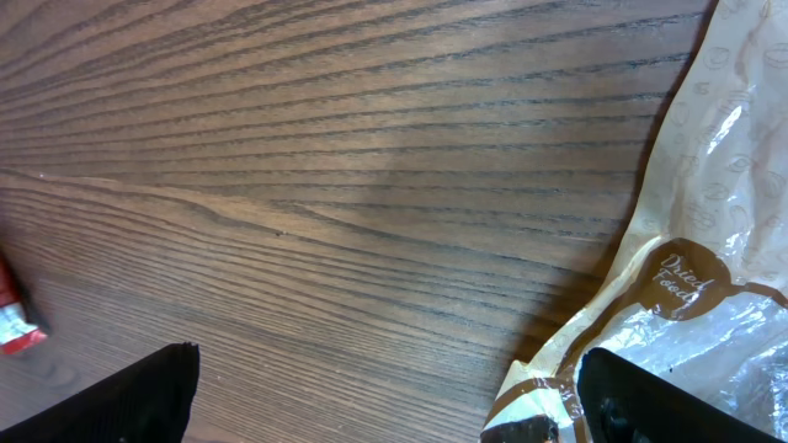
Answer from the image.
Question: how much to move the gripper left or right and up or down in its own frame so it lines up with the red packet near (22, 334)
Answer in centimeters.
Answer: 28.2 centimeters to the left and 13.4 centimeters down

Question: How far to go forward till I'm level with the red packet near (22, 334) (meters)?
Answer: About 0.165 meters

